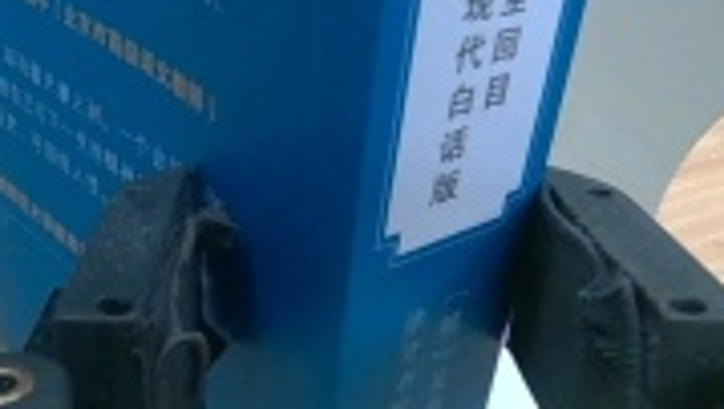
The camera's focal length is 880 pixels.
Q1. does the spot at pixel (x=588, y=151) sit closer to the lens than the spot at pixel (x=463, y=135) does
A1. no

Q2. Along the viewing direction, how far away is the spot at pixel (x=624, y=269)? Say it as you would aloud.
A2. three inches

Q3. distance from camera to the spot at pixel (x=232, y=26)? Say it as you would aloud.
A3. three inches

